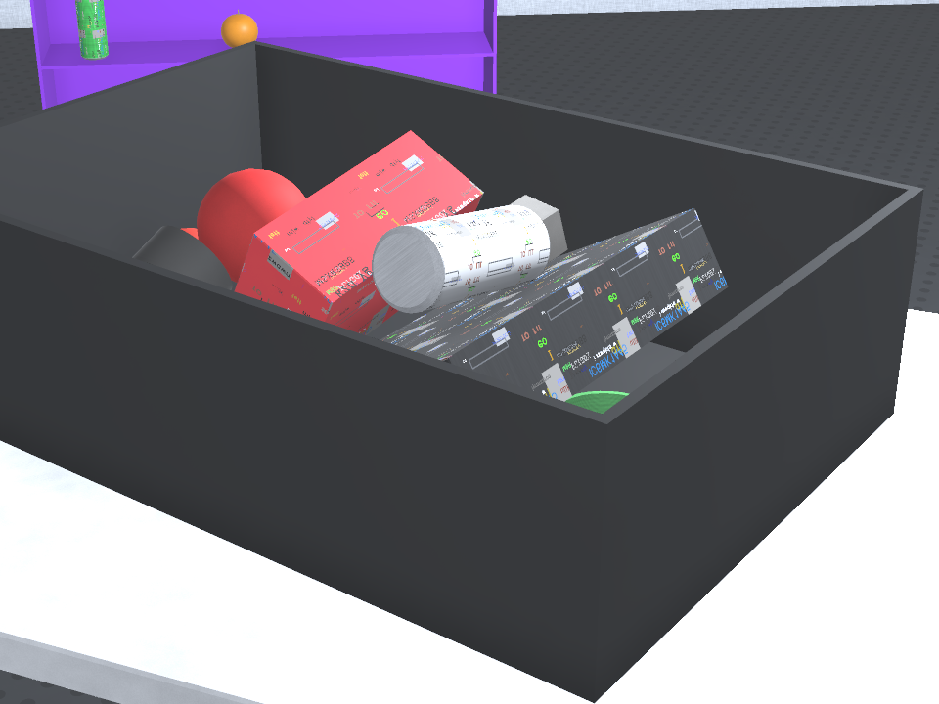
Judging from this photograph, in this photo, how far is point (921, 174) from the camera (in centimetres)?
344.3

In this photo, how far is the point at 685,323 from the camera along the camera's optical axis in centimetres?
123.3

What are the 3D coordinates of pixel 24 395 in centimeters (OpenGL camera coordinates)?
(-29.5, -2.9, -108.8)

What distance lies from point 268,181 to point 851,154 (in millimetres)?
2609

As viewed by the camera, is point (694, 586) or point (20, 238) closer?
point (694, 586)

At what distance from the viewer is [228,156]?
4.604 ft

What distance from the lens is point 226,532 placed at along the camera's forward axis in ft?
3.317

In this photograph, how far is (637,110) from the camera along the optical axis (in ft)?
12.551

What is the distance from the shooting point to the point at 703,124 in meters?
3.731

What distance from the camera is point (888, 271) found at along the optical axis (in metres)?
1.074

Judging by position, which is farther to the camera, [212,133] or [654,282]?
[212,133]

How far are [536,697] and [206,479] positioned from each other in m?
0.256

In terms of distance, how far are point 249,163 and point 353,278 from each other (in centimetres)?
43.8

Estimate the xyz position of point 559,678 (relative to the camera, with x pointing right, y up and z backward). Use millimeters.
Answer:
(49, -176, -882)

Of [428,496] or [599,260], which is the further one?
[599,260]

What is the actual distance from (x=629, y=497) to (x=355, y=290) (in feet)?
0.874

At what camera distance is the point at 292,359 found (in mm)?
916
